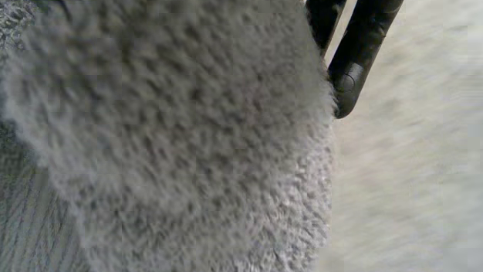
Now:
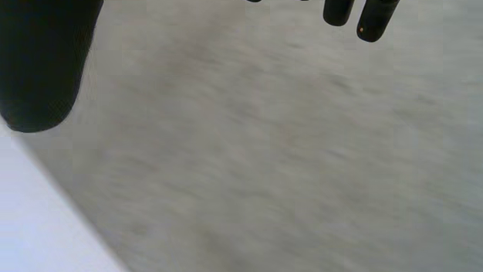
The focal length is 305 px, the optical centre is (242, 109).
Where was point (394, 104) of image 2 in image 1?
out of view
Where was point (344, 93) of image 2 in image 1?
out of view
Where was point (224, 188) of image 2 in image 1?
[354, 203]
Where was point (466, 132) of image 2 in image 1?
out of view
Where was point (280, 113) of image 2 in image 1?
[436, 114]
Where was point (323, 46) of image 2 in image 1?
out of view
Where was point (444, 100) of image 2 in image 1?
out of view
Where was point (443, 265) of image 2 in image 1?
out of view
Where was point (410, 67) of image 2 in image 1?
out of view
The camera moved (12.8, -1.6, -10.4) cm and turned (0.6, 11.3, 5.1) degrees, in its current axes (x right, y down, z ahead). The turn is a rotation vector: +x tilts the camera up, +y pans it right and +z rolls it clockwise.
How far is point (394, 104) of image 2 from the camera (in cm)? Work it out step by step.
In image 1: out of view, so can't triangulate
Depth ≈ 61.3 cm
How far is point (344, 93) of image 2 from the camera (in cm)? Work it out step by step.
In image 1: out of view, so can't triangulate
Depth ≈ 62.9 cm
